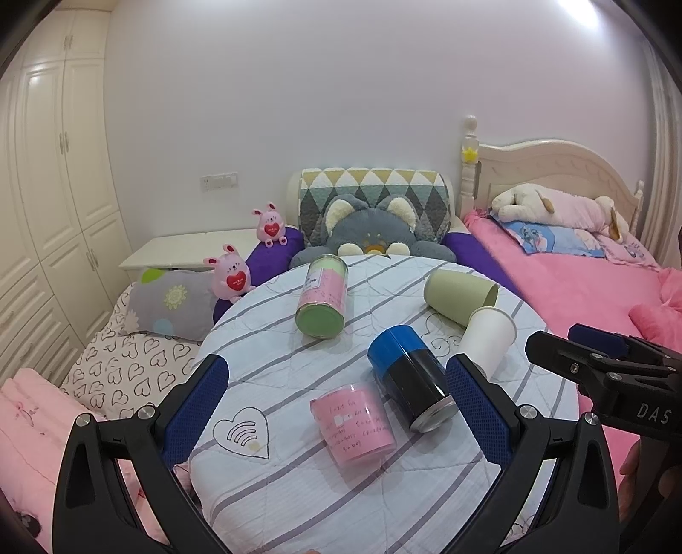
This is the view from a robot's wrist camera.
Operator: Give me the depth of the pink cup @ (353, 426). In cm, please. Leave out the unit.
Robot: 19.9
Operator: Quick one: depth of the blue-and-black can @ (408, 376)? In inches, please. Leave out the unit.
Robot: 9.5
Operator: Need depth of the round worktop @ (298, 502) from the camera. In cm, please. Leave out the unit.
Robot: 17.5
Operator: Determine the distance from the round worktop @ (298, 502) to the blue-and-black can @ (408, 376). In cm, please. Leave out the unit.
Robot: 16.6
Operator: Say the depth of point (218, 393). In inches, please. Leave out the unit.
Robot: 3.8
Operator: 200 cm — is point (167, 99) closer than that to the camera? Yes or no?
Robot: Yes
